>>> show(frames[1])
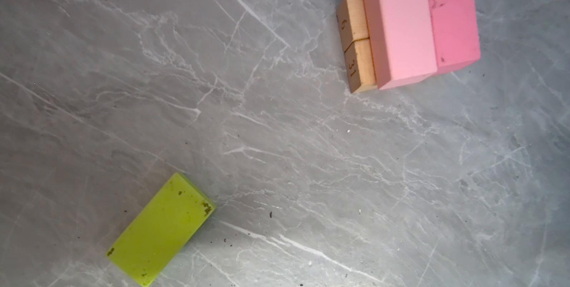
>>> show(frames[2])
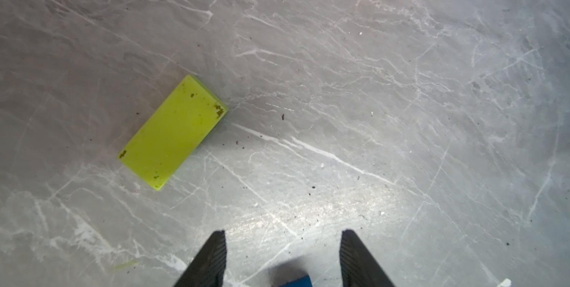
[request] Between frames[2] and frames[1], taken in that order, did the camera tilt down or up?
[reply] up
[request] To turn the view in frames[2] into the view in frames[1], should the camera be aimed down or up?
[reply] up
